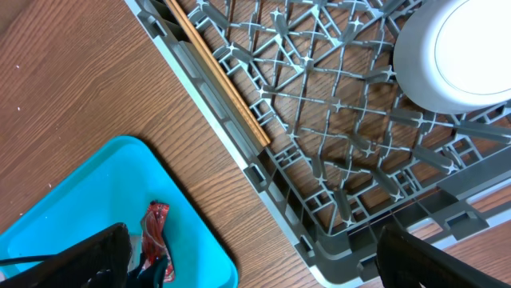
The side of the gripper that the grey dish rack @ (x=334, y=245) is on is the right.
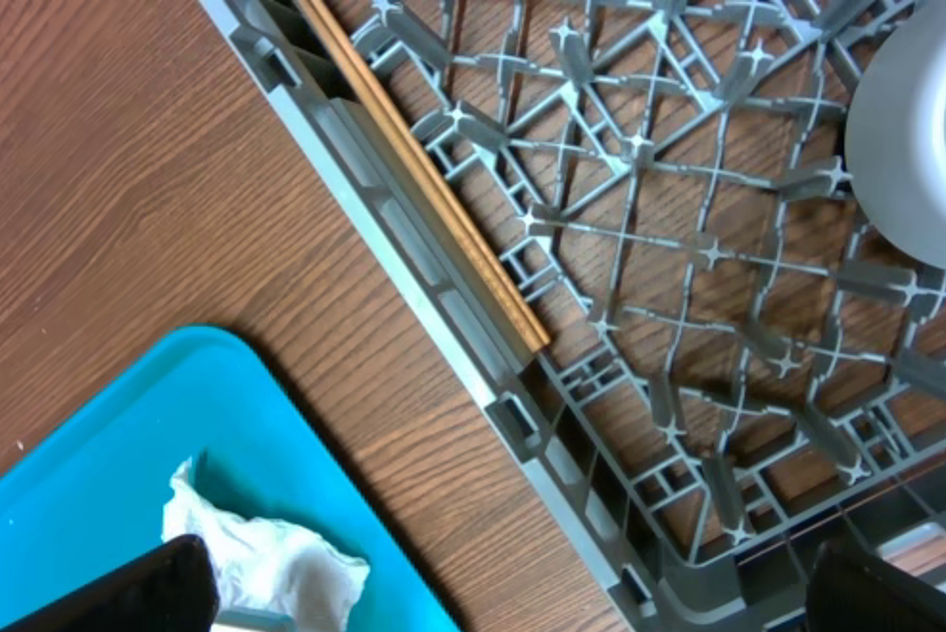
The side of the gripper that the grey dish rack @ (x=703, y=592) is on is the right.
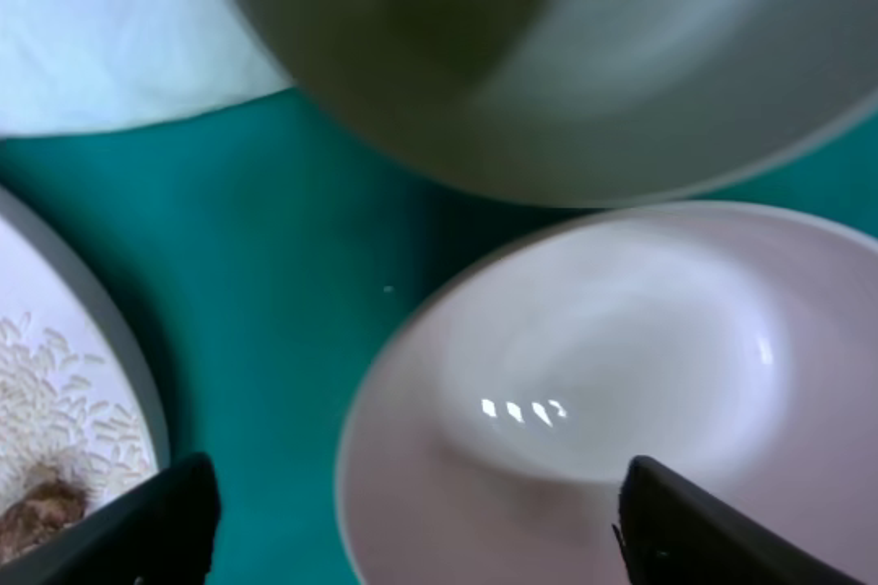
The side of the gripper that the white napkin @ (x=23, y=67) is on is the left.
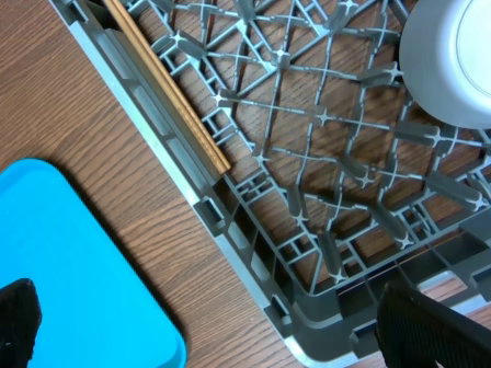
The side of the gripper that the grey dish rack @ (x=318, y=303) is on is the right.
